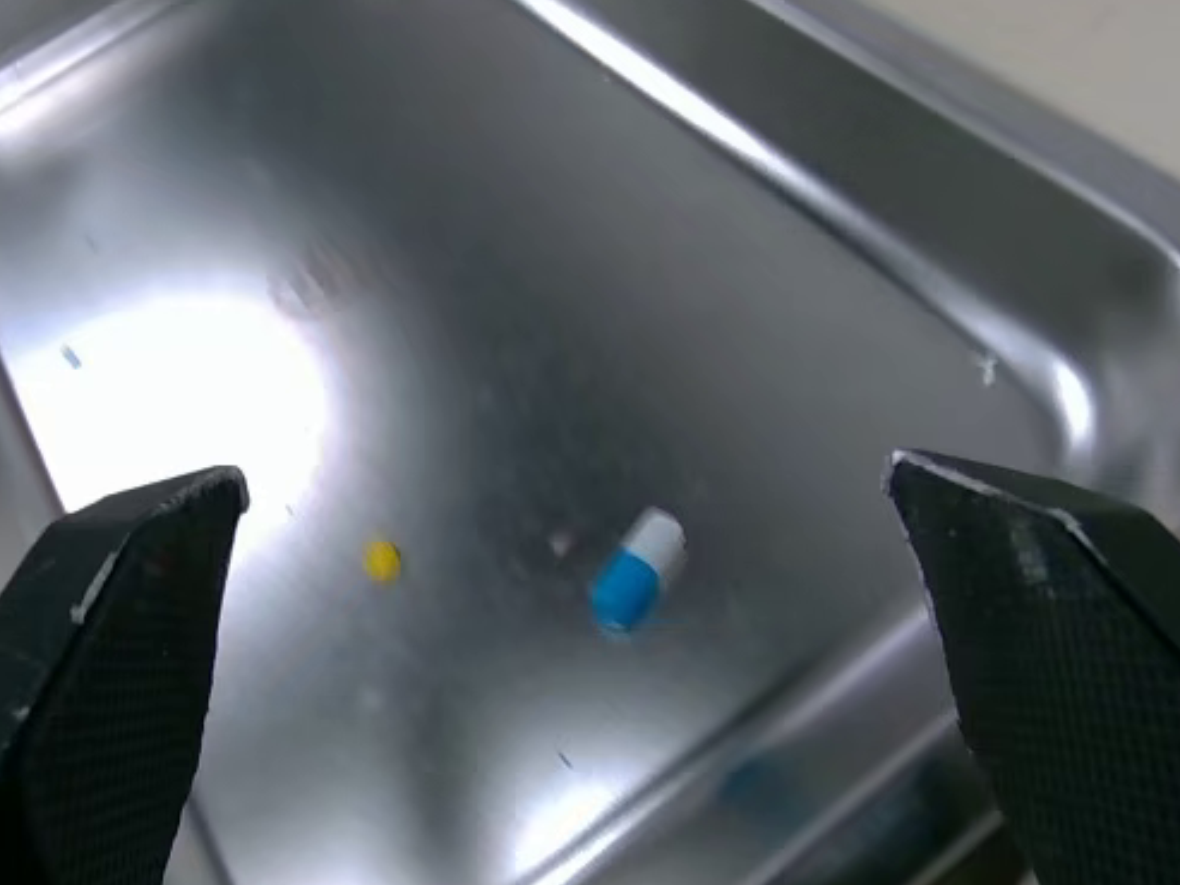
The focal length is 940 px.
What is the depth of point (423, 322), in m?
0.184
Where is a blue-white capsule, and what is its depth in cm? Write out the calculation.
Position in the image: (636, 567)
Edge pixels: (600, 627), (675, 519)
Apparent size = √((675 - 600)² + (627 - 519)²) = 131 px
True size ≈ 2.2 cm
Distance from the camera = focal length × true size / apparent size = 940 × 2.2 / 131 = 15.8 cm
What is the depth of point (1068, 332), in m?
0.146
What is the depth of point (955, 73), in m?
0.162
